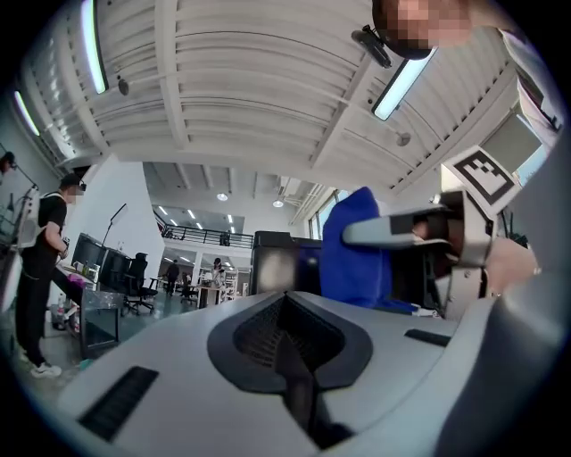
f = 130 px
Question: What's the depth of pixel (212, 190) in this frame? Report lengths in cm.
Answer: The z-distance from the camera to pixel (212, 190) is 669 cm.

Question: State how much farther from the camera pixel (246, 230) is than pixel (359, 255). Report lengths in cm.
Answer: The additional distance from the camera to pixel (246, 230), beyond pixel (359, 255), is 660 cm.

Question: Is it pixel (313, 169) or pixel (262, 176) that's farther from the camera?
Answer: Out of pixel (313, 169) and pixel (262, 176), the one further from the camera is pixel (262, 176).

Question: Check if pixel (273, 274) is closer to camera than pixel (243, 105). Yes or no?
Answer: Yes

